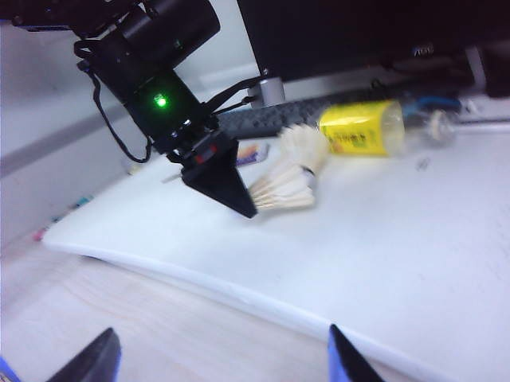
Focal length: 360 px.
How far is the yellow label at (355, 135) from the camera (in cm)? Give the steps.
True size ≈ 6.0 cm
Endpoints: (355, 153), (356, 103)
Apparent size = sqrt((356 - 355)^2 + (153 - 103)^2) = 50 px
Distance from the camera = focal length * true size / apparent size = 360 * 6.0 / 50 = 43.2 cm
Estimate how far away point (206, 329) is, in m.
0.363
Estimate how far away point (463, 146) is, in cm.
39.3
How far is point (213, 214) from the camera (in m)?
0.451
